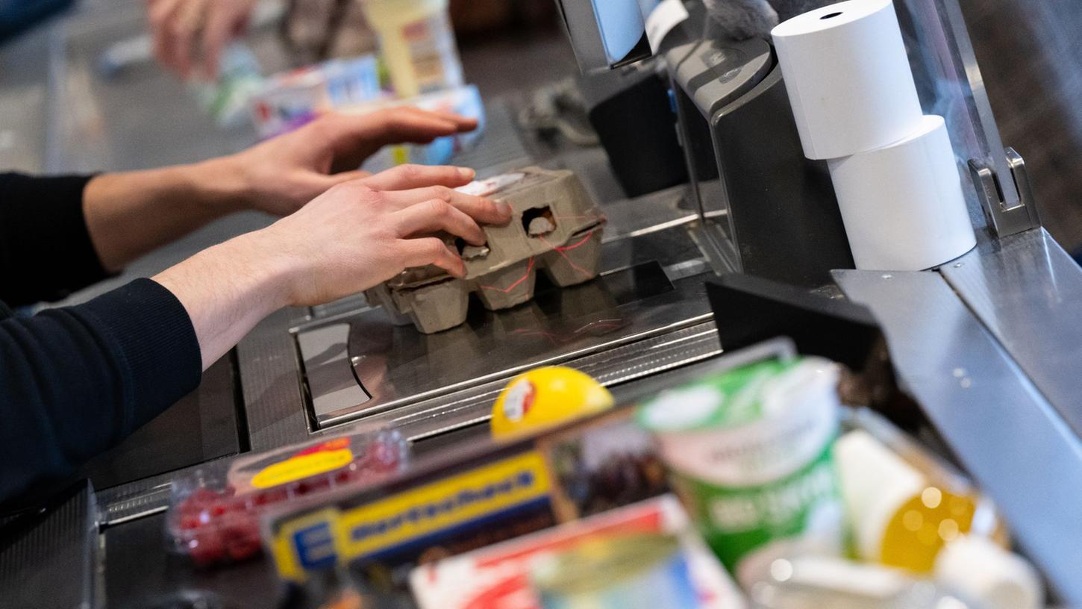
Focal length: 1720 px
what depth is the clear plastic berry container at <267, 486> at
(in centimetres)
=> 82.8
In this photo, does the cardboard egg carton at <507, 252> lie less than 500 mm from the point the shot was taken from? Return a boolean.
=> false
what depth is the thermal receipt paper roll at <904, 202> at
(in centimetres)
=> 95.2
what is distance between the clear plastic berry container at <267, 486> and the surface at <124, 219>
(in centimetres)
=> 53.5
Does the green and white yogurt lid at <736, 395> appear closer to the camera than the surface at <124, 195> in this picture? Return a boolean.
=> true
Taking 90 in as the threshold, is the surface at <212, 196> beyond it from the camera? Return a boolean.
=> false
